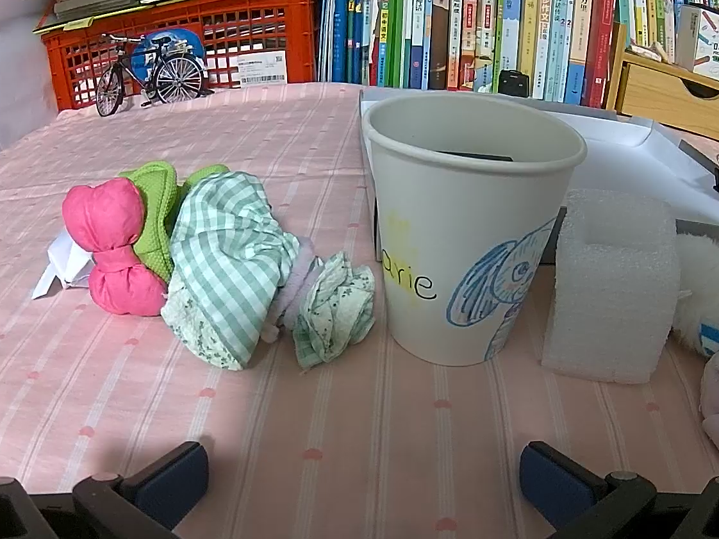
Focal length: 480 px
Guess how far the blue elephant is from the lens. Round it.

6 inches

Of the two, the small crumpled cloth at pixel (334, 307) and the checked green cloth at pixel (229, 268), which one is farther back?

the small crumpled cloth

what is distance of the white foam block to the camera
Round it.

6 inches

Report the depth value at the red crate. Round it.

18 inches

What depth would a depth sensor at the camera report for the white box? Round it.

14 inches

